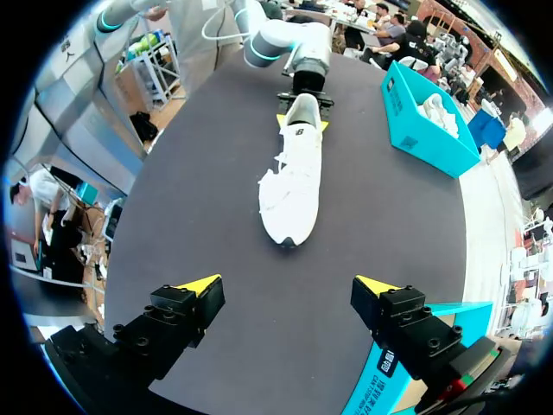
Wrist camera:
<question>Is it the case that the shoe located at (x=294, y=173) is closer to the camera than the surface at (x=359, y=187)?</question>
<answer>yes</answer>
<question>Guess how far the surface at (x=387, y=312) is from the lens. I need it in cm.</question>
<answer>6.6 cm</answer>
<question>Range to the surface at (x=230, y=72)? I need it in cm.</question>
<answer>49.8 cm</answer>
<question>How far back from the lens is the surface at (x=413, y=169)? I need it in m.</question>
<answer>0.413 m</answer>
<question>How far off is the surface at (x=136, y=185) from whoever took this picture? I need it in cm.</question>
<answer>34.2 cm</answer>
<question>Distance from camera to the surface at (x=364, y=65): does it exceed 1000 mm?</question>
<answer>no</answer>
